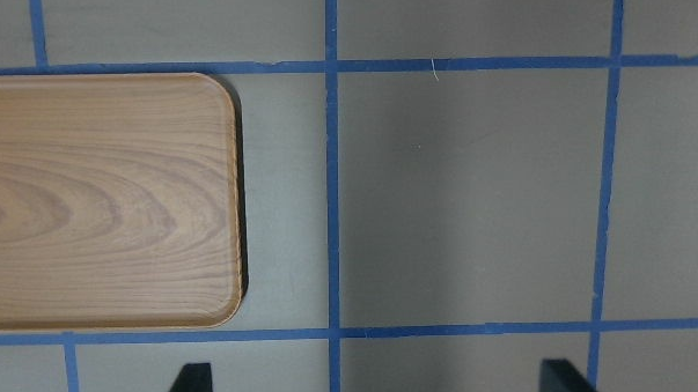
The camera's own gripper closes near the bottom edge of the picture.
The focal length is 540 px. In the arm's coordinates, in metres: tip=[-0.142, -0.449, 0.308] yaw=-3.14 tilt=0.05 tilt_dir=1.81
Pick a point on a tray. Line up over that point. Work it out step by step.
Tray: at (100, 194)
Where the gripper would land: (341, 193)
Offset right in the picture ≈ -0.209 m
Offset up in the picture ≈ 0.002 m
Picture right, in the arm's axes = (cos(yaw), sin(yaw)) = (cos(-3.14), sin(-3.14)) = (-1.000, -0.002)
Picture up, in the arm's axes = (-sin(yaw), cos(yaw)) = (0.002, -1.000)
Move = offset right · picture right + offset up · picture up = -0.209 · (-1.000, -0.002) + 0.002 · (0.002, -1.000) = (0.209, -0.002) m
Goal = tip + move = (-0.142, -0.449) + (0.209, -0.002) = (0.067, -0.451) m
Distance to move = √(0.209² + (-0.002)²) = 0.209 m
Lined up already (within 0.02 m)? 0.209 ≥ 0.02, so no
